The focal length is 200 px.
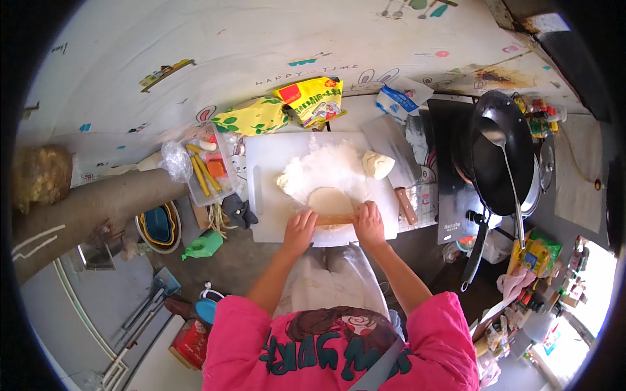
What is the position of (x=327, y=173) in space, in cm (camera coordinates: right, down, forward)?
(3.1, -8.9, 53.8)

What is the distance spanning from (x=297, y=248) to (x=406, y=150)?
1.345 feet

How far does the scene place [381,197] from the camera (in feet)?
1.818

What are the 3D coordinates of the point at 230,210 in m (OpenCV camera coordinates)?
(-0.258, 0.013, 0.569)

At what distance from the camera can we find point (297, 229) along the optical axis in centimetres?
50.8

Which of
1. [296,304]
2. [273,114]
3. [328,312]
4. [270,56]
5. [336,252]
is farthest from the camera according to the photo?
[336,252]

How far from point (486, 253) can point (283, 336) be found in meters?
1.436

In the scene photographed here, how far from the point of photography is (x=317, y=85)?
35.7 cm

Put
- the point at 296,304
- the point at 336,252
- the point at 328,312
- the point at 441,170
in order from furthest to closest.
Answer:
the point at 336,252 > the point at 441,170 > the point at 296,304 > the point at 328,312

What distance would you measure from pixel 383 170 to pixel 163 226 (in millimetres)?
1013

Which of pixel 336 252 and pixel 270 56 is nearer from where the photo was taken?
pixel 270 56

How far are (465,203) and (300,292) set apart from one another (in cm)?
54.4

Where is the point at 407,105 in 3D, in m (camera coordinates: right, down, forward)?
(0.247, -0.271, 0.452)

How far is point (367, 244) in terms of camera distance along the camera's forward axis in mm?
486

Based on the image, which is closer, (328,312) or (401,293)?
(328,312)

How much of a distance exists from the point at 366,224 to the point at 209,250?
996 mm

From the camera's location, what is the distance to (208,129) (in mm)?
479

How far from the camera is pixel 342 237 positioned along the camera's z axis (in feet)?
1.937

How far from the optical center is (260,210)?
571mm

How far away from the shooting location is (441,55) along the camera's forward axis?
232 millimetres

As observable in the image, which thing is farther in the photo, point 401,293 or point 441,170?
point 441,170

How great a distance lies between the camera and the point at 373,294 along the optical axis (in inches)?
17.52

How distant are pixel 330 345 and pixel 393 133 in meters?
0.529
